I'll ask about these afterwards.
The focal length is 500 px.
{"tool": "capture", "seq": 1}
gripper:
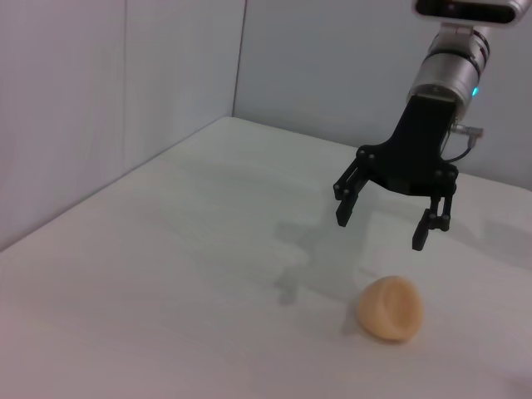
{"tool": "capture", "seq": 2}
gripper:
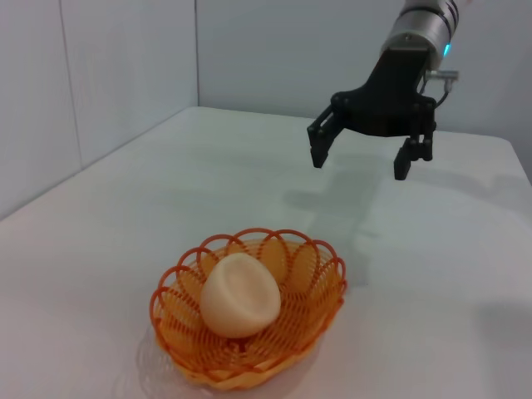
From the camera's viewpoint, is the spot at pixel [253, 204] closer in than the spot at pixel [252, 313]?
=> Nope
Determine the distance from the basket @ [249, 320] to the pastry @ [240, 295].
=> 0.017 m
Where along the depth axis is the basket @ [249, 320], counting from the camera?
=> 0.340 m
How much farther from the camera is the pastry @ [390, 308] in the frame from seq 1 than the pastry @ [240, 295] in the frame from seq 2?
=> 0.098 m
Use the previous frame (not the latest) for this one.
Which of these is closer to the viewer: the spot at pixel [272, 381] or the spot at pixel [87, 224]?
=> The spot at pixel [272, 381]
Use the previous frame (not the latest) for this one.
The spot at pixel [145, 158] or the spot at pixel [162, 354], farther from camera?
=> The spot at pixel [145, 158]
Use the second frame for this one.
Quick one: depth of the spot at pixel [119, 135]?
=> 0.710 m
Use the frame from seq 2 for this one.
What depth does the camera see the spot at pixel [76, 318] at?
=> 0.388 m
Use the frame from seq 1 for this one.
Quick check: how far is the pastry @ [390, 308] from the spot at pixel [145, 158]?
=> 0.391 m
